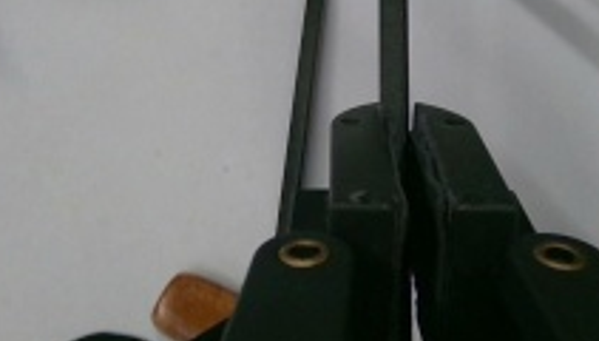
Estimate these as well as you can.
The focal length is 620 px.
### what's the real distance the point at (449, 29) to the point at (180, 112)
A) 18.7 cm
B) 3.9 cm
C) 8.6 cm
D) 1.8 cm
C)

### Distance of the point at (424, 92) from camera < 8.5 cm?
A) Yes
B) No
B)

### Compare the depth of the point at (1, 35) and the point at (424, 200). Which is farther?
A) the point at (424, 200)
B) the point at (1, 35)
B)

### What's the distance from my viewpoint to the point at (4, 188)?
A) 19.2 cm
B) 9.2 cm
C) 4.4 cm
A)

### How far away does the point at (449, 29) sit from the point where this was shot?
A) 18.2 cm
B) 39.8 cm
A)

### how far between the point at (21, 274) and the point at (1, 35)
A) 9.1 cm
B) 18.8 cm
A)

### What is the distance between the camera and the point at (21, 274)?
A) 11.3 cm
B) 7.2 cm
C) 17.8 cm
C)

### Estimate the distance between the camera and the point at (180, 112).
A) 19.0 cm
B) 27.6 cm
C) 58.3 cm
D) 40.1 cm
A)

